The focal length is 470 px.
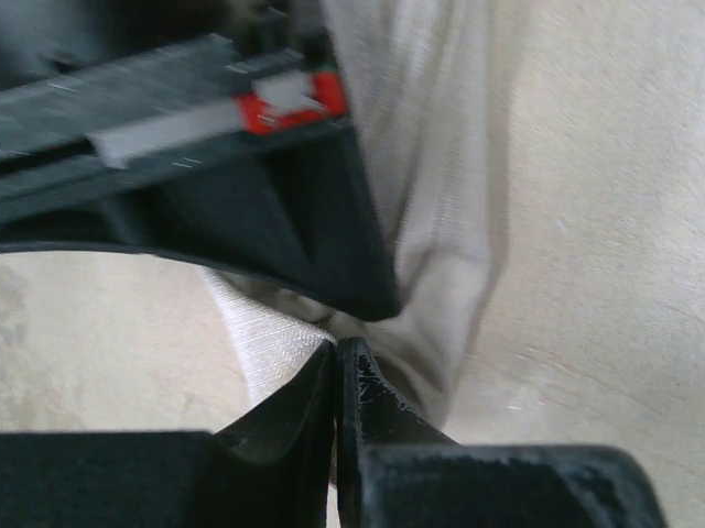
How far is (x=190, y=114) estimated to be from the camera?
0.294 feet

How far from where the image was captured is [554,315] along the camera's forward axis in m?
0.156

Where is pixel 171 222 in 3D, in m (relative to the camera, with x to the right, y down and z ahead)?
(-0.048, -0.011, 0.126)

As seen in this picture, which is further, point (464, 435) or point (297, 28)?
point (464, 435)

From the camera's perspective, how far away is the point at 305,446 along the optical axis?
7.8 centimetres

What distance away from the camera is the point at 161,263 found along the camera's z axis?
0.721 ft

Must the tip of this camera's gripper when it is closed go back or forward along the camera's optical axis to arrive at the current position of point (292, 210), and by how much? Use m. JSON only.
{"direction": "back", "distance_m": 0.022}

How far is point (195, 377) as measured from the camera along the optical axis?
225 millimetres

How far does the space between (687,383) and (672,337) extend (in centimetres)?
1.6

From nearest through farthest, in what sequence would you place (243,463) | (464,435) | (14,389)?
1. (243,463)
2. (464,435)
3. (14,389)

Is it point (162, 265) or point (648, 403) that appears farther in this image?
point (162, 265)

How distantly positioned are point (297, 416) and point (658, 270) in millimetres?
120

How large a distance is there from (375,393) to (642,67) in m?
0.121

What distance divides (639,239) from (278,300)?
13.3 centimetres

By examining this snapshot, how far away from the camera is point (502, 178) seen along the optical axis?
0.507 feet

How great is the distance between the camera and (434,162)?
0.160 meters

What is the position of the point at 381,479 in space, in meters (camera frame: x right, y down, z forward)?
(0.002, 0.017, 0.037)

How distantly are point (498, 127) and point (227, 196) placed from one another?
8.9 cm

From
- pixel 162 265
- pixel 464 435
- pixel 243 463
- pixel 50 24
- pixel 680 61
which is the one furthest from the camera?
pixel 162 265

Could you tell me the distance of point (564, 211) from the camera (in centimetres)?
14.9

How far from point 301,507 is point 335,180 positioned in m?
0.073

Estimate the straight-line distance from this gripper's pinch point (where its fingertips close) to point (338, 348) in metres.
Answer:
0.005

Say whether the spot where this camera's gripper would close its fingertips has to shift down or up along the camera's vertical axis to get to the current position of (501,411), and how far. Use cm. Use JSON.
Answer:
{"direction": "down", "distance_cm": 2.7}

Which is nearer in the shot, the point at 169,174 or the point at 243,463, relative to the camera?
the point at 243,463

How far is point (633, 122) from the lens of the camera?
13.7cm

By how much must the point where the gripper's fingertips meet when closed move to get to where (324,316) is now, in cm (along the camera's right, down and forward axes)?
(-0.9, -0.6, 4.0)

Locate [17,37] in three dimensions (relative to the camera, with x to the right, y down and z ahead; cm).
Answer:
(-6.0, -4.1, 8.7)
